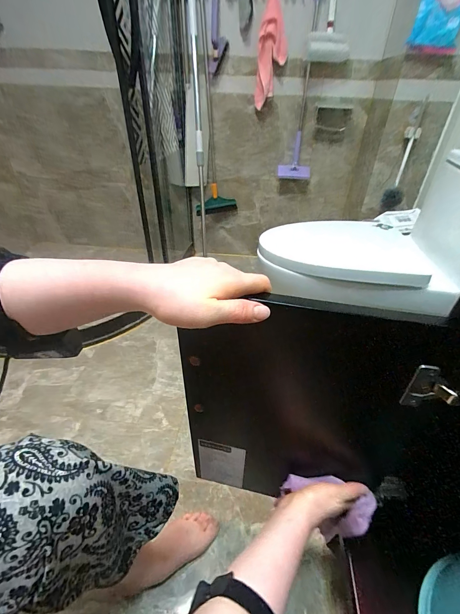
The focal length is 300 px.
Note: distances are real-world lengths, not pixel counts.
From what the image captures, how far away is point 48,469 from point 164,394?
711 mm

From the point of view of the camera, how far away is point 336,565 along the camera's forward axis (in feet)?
1.962

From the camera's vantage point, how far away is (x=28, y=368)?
1071mm

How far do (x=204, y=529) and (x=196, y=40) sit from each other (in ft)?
5.059

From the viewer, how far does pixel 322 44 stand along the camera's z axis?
116.1 centimetres

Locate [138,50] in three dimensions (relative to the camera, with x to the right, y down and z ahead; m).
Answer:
(-0.324, -0.896, 1.142)

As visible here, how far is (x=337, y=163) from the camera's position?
145.3 cm

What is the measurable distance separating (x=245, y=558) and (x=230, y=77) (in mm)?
1510

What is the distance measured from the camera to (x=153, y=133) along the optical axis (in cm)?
124.0

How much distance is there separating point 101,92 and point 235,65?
754mm

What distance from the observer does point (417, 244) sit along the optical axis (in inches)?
42.86

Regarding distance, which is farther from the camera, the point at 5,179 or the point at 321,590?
the point at 5,179

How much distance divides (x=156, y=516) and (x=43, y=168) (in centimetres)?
197.4

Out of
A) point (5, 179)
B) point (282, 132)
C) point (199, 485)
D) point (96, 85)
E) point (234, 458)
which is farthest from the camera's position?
point (5, 179)

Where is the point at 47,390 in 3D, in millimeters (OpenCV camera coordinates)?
(-616, 291, 998)

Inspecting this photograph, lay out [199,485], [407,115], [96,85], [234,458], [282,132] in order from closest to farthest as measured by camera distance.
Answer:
[234,458] < [199,485] < [407,115] < [282,132] < [96,85]

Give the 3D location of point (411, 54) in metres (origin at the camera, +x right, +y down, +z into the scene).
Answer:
(0.564, -0.772, 0.979)

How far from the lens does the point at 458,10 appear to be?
91.5 cm

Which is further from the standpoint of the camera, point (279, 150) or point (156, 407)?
point (279, 150)

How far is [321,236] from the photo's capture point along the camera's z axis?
104.8 cm

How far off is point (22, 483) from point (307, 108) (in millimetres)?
1532

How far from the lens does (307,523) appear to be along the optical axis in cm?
35.2

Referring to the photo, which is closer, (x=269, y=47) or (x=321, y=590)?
(x=321, y=590)
